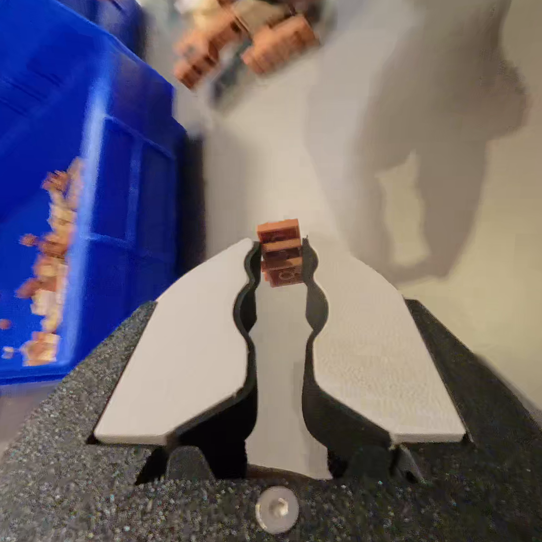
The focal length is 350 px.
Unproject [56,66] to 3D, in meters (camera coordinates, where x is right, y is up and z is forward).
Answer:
(-0.141, 0.135, 0.237)

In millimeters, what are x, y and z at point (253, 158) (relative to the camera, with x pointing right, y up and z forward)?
(-11, 75, 234)

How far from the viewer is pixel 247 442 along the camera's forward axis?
184 mm

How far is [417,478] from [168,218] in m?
0.197

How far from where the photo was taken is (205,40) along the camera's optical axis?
24.1cm

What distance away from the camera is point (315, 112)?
21.2 centimetres

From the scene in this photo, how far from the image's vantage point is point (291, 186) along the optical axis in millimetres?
209

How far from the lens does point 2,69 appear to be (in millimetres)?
239

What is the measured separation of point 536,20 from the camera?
0.491 feet

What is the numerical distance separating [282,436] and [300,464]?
0.015 m

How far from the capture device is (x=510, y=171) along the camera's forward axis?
14.2 centimetres

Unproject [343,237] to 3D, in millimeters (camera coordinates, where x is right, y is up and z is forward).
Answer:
(37, 17, 180)

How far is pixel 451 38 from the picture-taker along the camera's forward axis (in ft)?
0.563

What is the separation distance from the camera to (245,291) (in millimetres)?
99

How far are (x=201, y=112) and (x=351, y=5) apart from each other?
130 mm
